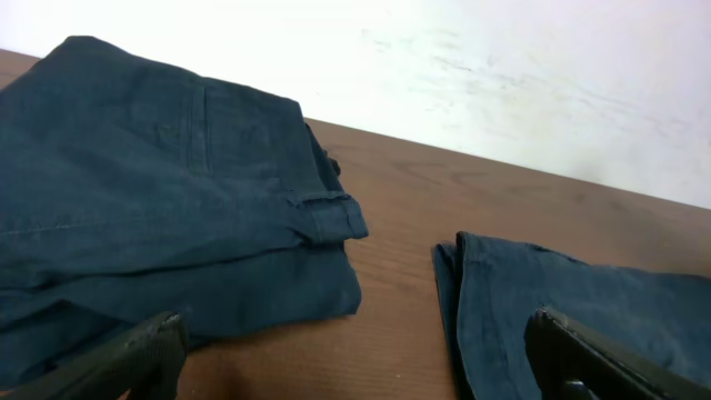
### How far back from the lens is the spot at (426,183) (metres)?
0.517 metres

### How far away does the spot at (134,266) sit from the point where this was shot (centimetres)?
20.1 centimetres

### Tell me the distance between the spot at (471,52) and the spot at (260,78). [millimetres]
317 millimetres

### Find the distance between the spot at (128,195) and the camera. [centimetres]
22.2 centimetres

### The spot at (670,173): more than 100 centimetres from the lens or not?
no

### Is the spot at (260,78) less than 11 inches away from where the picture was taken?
no

